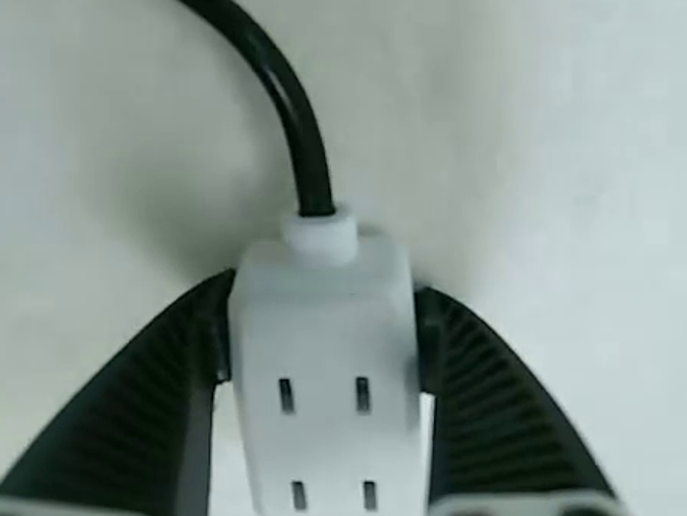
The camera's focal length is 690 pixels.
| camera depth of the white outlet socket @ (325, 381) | 12.4 cm |
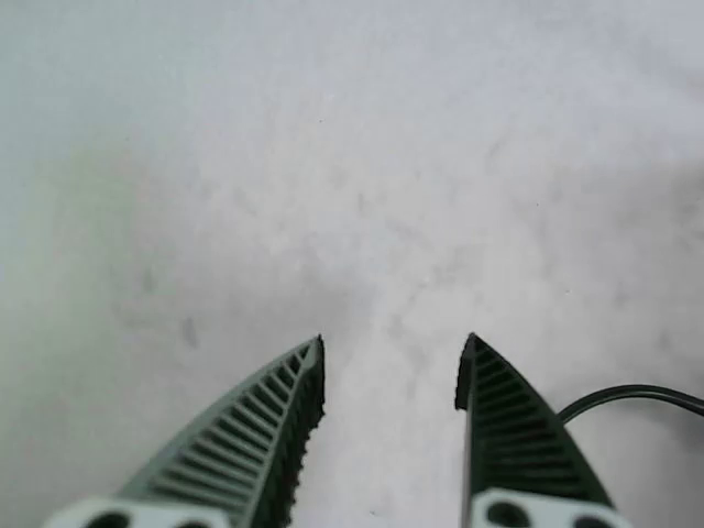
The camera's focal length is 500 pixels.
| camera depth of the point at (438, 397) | 17.8 cm |
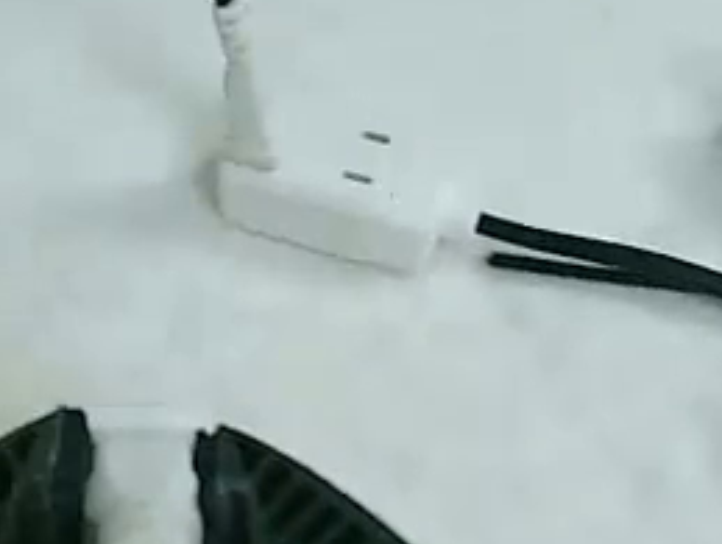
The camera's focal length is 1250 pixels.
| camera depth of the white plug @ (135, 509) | 12.1 cm |
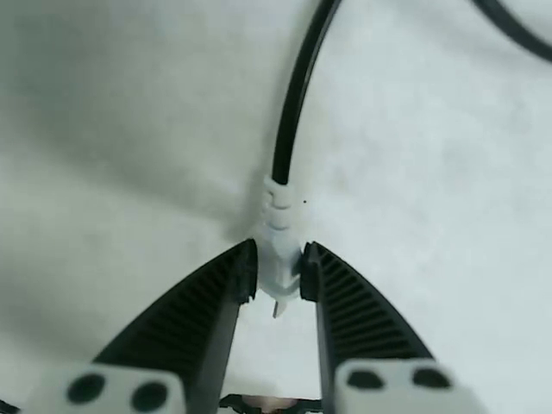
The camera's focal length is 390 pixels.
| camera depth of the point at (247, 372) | 19.7 cm |
